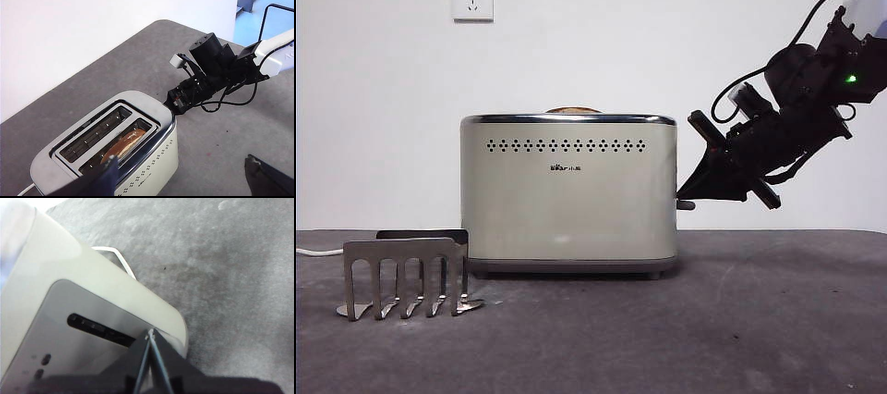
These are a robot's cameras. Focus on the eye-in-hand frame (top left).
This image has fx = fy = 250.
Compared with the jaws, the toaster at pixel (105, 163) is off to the left.
